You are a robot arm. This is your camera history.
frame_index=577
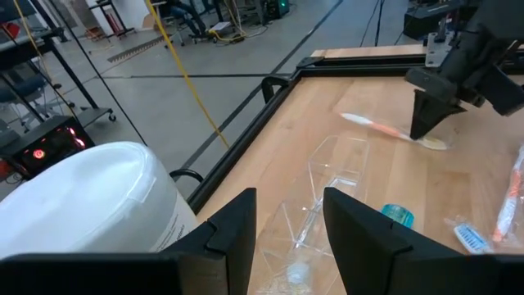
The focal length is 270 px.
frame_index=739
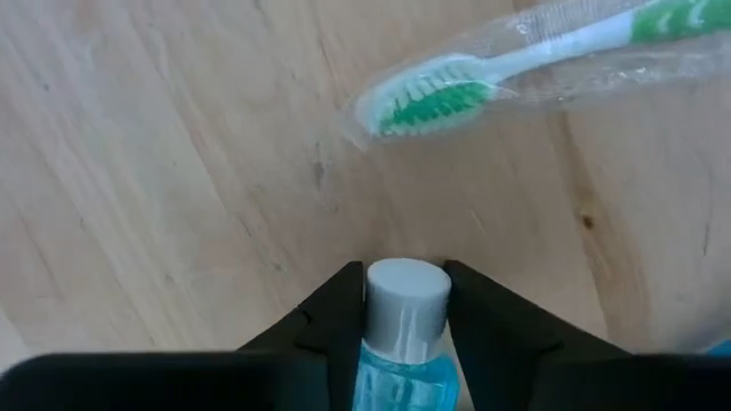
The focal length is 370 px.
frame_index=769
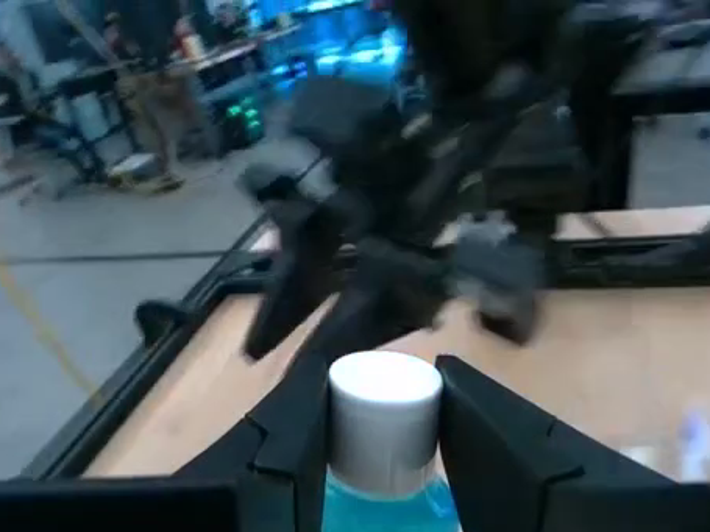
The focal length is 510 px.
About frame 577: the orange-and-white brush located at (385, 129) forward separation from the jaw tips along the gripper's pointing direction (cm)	34.6
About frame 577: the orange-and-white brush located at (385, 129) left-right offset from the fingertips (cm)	right by 19.8
